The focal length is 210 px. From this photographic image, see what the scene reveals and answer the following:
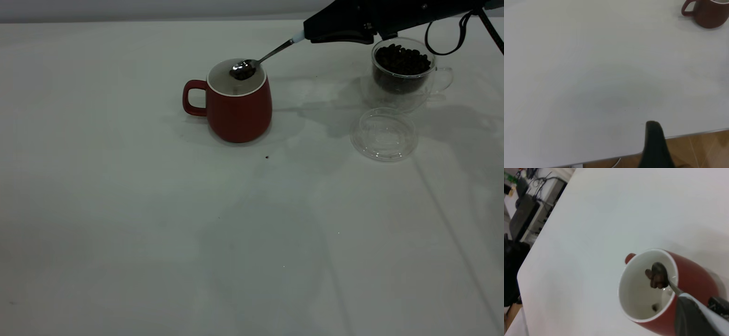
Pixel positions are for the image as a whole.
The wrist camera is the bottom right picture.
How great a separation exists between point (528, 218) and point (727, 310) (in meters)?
1.24

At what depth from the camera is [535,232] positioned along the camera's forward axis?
1.26 m

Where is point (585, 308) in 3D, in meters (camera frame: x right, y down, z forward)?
(-0.058, 0.108, 0.424)

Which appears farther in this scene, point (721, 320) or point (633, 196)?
point (633, 196)

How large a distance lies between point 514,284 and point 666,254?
89.83 inches

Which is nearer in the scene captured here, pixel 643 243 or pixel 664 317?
pixel 664 317

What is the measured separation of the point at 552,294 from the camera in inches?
21.51

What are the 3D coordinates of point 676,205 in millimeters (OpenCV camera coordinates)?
(100, -79, 346)

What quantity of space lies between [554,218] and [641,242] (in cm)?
45.6

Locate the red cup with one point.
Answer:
[668,288]

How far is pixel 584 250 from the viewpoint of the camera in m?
0.51

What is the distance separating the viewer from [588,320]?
1.322 ft

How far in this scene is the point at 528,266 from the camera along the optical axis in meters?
0.76

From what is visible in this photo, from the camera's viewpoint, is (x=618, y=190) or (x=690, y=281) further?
(x=618, y=190)

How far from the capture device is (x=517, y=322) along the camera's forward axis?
1.58 m

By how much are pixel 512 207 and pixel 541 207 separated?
0.75 m

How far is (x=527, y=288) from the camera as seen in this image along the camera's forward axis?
2.239ft

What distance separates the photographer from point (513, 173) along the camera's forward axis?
89.10 inches
